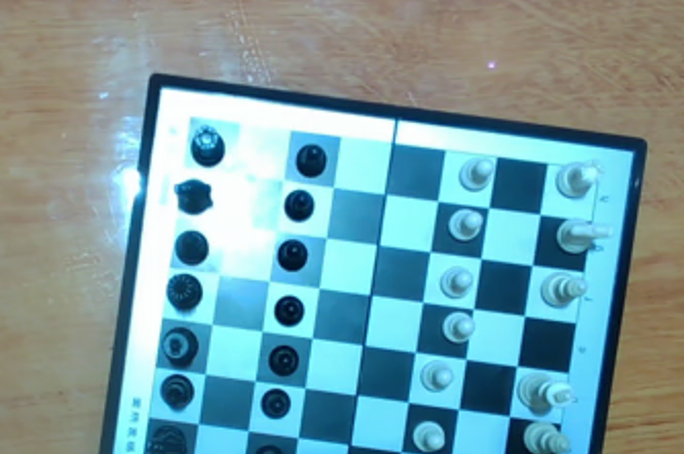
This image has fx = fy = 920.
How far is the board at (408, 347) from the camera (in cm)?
40.9
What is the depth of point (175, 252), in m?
0.409
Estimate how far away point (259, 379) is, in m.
0.411
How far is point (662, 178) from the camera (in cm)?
42.2
